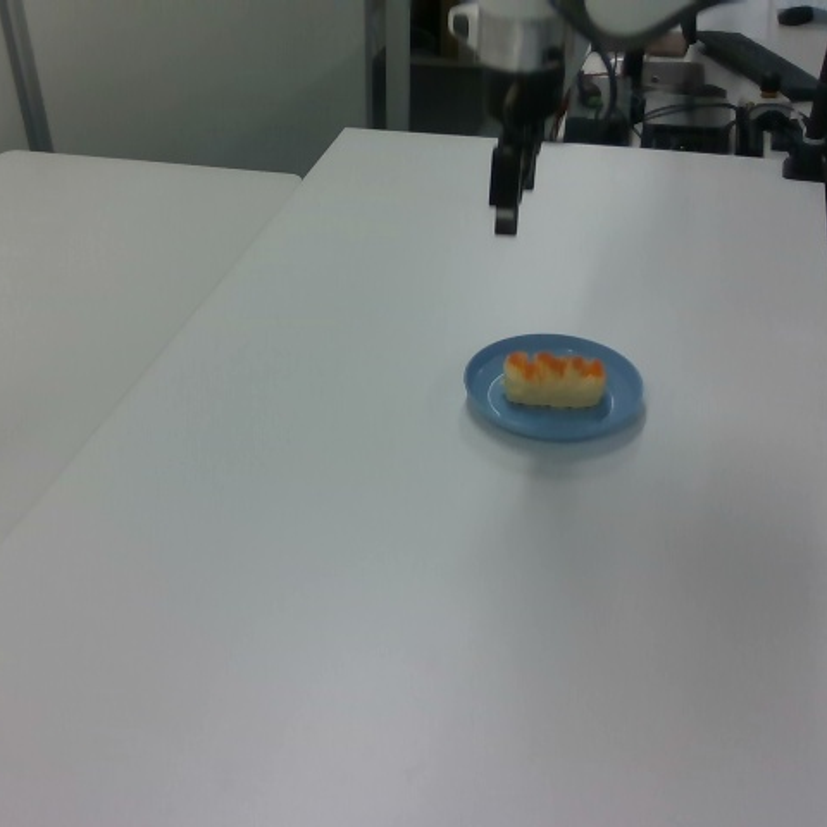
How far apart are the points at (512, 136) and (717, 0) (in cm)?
23.5
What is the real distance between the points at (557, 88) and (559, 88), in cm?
0.6
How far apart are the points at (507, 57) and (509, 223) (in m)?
0.163
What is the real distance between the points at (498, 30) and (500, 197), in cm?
15.7
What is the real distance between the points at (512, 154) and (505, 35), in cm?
10.6
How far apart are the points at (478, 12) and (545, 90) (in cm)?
9.3
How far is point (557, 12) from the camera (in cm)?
92.0
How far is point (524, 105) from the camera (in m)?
0.973
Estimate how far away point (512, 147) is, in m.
0.989
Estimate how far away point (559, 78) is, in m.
0.971
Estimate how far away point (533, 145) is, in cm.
101.2
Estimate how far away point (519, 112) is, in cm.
97.8
